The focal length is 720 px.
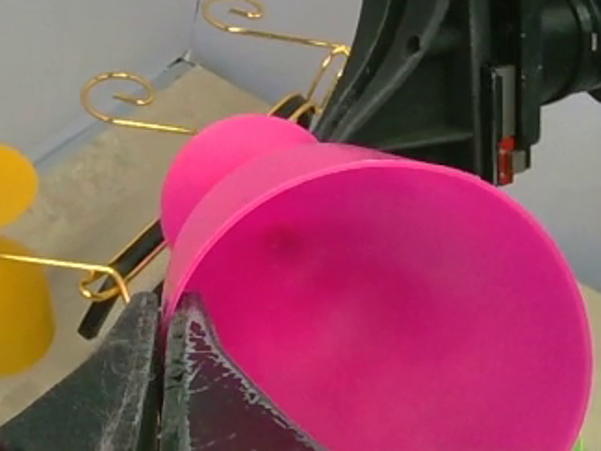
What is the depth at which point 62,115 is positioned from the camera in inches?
32.93

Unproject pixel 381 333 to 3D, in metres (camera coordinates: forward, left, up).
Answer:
(0.191, -0.020, -0.027)

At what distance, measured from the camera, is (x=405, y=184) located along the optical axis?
0.17 m

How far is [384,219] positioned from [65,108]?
0.73 metres

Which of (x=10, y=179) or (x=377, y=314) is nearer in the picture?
(x=377, y=314)

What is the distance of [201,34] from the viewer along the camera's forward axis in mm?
1024

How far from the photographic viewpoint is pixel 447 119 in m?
0.31

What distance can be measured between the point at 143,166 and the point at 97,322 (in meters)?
0.46

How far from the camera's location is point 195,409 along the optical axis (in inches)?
3.39

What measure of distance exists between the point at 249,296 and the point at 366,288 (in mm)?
30

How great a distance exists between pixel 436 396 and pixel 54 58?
0.70 m

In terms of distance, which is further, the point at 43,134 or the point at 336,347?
the point at 43,134

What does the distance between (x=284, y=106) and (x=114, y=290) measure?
21.2 cm

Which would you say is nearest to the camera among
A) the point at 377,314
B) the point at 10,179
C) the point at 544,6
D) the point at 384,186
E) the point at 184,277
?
the point at 184,277

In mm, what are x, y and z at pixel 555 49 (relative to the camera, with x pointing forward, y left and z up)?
(316, -107, 75)

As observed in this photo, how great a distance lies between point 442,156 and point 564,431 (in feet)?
0.57

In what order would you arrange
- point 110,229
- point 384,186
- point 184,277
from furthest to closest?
point 110,229, point 384,186, point 184,277

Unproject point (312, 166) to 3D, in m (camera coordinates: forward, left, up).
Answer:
(0.137, -0.002, 0.011)

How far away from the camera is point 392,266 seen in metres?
0.19

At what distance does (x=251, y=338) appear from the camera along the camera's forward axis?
190 mm

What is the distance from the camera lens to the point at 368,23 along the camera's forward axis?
0.31m

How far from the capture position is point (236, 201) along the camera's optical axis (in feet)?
0.45

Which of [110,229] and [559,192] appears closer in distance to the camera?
[110,229]
